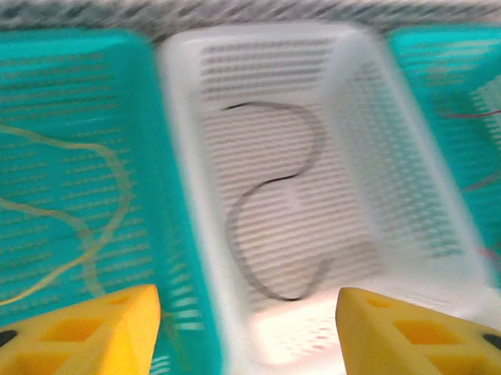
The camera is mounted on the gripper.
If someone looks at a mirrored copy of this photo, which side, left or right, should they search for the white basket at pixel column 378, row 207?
left

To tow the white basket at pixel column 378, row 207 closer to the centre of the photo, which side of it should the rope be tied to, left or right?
left

